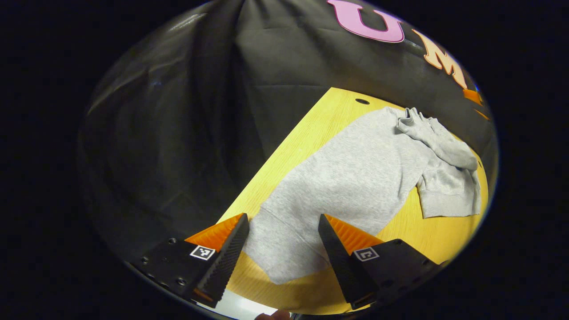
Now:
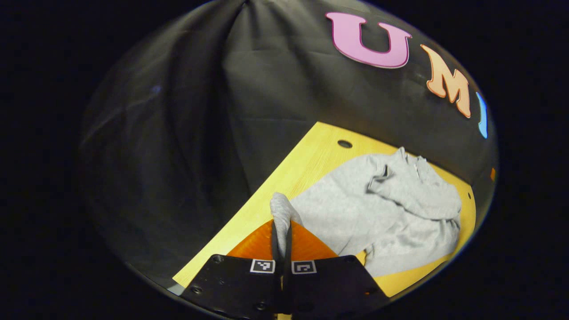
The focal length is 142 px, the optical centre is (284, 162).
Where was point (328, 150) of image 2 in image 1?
[348, 105]
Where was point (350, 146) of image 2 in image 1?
[367, 102]
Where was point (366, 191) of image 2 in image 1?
[395, 132]
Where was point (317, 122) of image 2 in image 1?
[331, 87]
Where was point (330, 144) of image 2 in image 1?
[349, 101]
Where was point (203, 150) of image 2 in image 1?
[222, 116]
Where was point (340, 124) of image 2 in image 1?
[353, 88]
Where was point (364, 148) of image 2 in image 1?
[381, 105]
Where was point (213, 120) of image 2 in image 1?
[231, 88]
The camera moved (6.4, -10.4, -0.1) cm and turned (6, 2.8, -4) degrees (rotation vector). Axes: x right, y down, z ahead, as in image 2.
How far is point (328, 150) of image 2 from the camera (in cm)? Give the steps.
In image 1: (348, 105)
Lens distortion: too large to triangulate
Depth by eye ~ 41.2 cm
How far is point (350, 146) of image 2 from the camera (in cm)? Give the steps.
In image 1: (367, 102)
Lens distortion: too large to triangulate
Depth by eye ~ 43.7 cm
